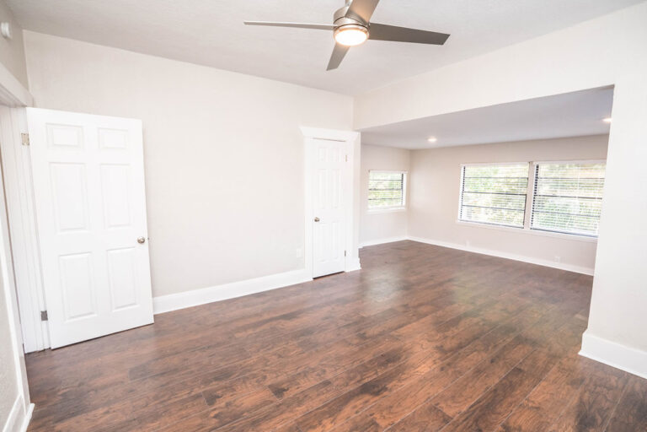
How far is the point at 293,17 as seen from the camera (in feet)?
7.67

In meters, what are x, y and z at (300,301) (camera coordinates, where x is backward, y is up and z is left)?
(-3.69, -1.06, 0.29)

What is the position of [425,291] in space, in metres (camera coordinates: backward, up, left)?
(-4.03, -1.02, -1.37)

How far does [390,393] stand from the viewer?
2086 millimetres

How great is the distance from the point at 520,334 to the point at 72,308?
13.8ft

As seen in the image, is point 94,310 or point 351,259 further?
point 351,259

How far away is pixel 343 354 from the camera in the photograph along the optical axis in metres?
2.55

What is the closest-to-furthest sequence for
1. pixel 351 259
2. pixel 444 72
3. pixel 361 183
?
1. pixel 444 72
2. pixel 351 259
3. pixel 361 183

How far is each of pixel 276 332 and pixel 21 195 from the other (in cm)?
246

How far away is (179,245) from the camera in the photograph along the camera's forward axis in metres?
3.41

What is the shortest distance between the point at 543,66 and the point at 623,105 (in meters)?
0.69

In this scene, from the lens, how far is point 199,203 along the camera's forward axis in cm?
348

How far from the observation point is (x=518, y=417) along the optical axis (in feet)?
6.20

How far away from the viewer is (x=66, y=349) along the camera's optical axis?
2631 mm

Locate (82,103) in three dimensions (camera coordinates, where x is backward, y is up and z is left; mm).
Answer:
(-2793, 1051, 2248)

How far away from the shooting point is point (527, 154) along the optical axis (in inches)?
223

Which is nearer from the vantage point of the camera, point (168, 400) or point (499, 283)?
point (168, 400)

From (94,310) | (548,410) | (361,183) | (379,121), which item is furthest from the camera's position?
(361,183)

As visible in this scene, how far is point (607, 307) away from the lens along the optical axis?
7.95 feet

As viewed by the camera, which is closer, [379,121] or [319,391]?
[319,391]

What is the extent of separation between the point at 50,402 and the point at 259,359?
138 cm

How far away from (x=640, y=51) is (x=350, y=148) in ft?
10.5

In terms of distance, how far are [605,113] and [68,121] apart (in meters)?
5.47
